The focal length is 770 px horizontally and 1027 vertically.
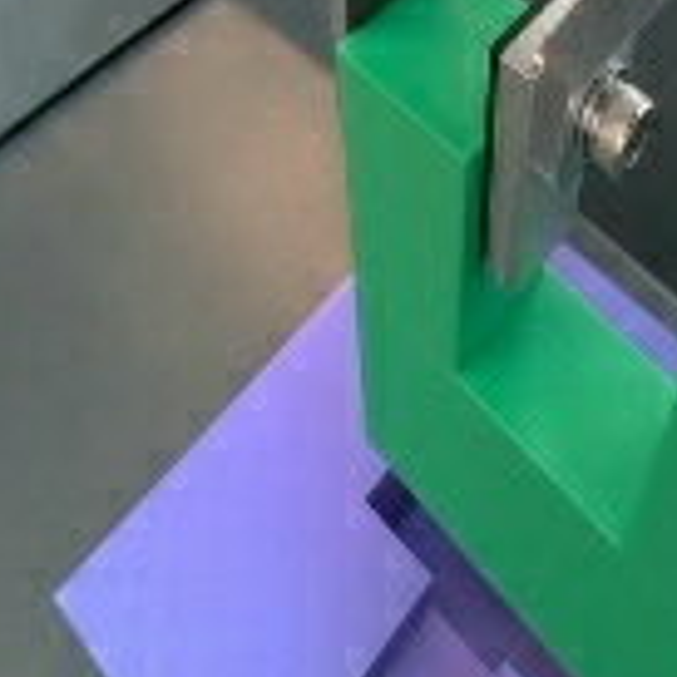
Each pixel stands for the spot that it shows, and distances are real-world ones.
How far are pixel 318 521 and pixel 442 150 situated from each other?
183 millimetres

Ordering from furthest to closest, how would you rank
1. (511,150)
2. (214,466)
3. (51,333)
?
(51,333)
(214,466)
(511,150)

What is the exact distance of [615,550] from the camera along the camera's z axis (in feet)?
0.477

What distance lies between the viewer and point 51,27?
0.481 meters

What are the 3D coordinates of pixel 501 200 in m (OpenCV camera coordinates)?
(0.028, -0.018, 0.128)

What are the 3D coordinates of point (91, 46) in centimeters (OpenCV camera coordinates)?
(-15.2, -13.6, 49.1)

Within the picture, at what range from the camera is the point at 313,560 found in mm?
286

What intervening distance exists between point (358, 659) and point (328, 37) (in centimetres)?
32.5

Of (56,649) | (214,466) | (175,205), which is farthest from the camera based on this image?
(175,205)

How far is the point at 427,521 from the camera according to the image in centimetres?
32.5

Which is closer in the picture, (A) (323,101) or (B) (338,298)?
(B) (338,298)

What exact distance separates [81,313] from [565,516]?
0.317 m

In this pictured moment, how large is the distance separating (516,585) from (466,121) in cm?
9.6

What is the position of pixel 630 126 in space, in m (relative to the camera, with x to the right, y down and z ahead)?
(0.043, -0.023, 0.109)

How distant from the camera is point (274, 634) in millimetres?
275

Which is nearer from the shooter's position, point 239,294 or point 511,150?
point 511,150

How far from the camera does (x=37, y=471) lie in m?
0.374

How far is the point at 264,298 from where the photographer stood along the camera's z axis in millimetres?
409

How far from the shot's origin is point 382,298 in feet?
0.550

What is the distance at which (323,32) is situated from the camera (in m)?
0.501

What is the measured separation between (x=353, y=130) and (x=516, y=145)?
37 millimetres

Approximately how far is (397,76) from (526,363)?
0.184 ft

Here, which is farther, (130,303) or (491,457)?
(130,303)
